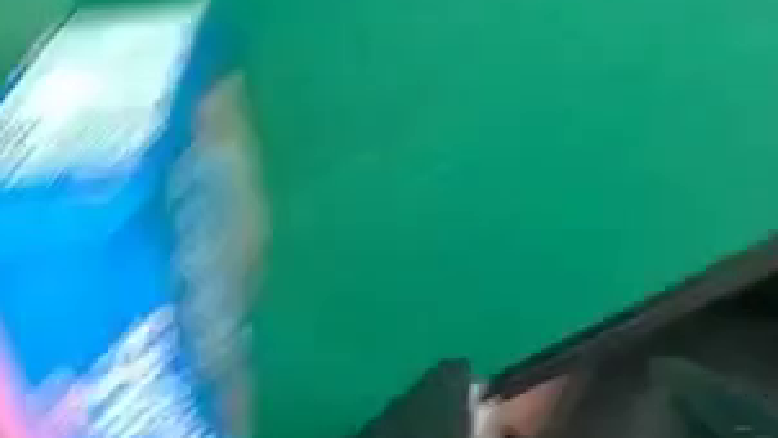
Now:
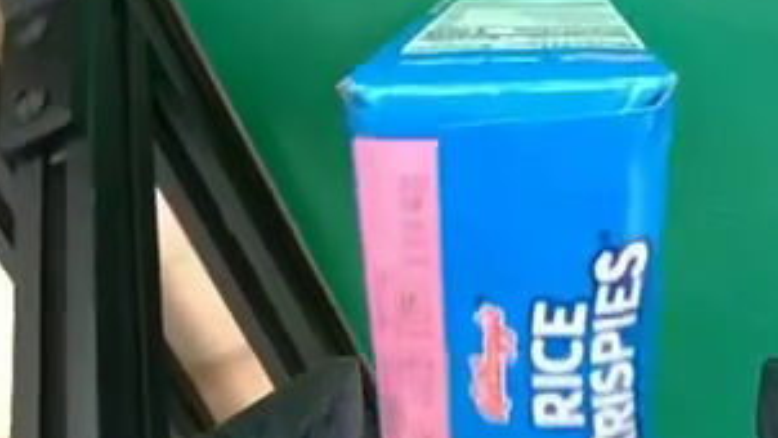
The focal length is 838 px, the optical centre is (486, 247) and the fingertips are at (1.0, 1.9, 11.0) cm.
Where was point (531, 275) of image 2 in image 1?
[84, 344]
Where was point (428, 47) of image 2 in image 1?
out of view
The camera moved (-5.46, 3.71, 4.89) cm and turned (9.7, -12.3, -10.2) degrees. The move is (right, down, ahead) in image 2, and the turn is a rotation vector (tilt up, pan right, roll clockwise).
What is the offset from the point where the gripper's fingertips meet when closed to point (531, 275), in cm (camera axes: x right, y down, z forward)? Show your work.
Same point in image 1: (84, 344)
Lens distortion: small
Without the rotation = (84, 344) rotated by (-9.7, 12.3, 10.2) degrees = (257, 424)
Disparity in x = 257 - 531 = -274 px
Pixels from centre = 257 - 486 = -229 px
Depth = (focal length · move right - pixels from centre · move ahead) / disparity = (838 · (-5.46) - (-229) · 4.89) / (-274) = (-4575.48 - (-1119.81)) / (-274) = -3455.67 / (-274) = 12.6 cm
Right of the camera = (x - centre x) · depth / focal length = (531 - 486) · 12.6 / 838 = 0.7 cm
Down from the camera = (y - centre y) · depth / focal length = (275 - 247) · 12.6 / 838 = 0.4 cm
From the fingertips = (right, down, depth) - fingertips = (0.7, 0.4, 12.6) - (1.0, 1.9, 11.0) = (-0.3, -1.5, 1.6) cm
Between the fingers? no
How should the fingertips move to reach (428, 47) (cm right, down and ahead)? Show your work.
Same point in image 1: out of view, so can't triangulate
Depth ≈ 13.8 cm
Right of the camera = (x - centre x) · depth / focal length = (428 - 486) · 13.8 / 838 = -1.0 cm
Down from the camera = (y - centre y) · depth / focal length = (47 - 247) · 13.8 / 838 = -3.3 cm
From the fingertips = (right, down, depth) - fingertips = (-1.0, -3.3, 13.8) - (1.0, 1.9, 11.0) = (-2.0, -5.2, 2.8) cm
Between the fingers? no
